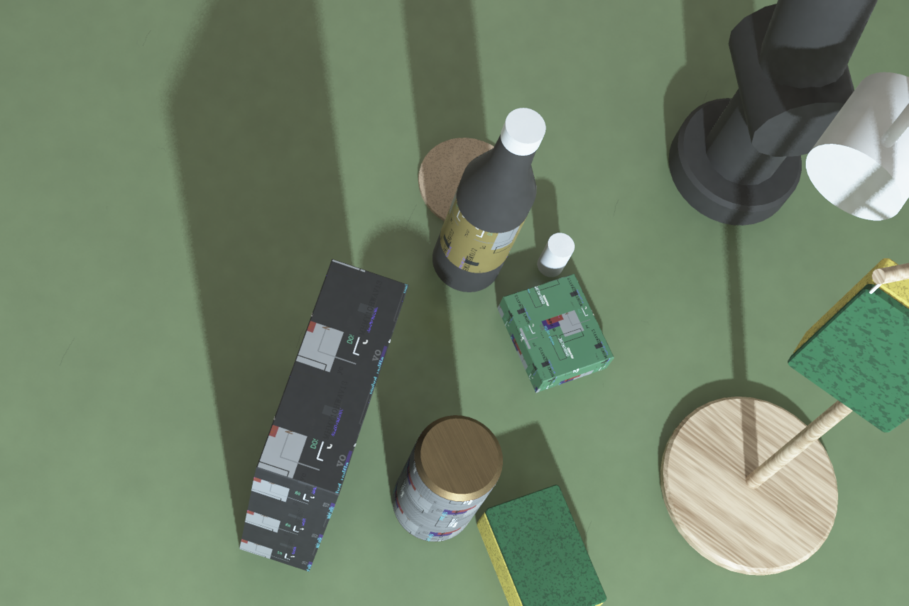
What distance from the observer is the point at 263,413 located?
1.218 meters

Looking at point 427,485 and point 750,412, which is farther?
point 750,412

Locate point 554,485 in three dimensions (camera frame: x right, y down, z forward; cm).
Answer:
(7.9, 14.4, 119.6)

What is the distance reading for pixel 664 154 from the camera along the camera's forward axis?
1.387 m

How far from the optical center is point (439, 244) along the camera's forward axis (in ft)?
4.165

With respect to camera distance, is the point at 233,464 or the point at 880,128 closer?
the point at 880,128

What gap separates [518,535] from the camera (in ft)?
3.847

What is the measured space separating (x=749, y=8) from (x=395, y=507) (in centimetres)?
62.6

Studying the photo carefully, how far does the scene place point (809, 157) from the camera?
43.24 inches

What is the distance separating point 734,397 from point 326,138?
0.420 meters

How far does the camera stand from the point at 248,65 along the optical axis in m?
1.346

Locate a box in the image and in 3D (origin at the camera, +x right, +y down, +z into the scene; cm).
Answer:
(554, 333), at (8.4, 2.5, 126.4)

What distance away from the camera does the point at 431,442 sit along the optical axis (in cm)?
110.4

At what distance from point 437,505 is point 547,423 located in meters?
0.179

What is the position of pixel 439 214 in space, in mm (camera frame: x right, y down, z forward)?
(-13, -77, 1315)

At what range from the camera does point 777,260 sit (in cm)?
136.3

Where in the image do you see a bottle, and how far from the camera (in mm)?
(490, 206), 1162 mm

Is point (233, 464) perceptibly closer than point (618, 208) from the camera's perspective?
Yes

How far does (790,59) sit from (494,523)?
42.7 centimetres
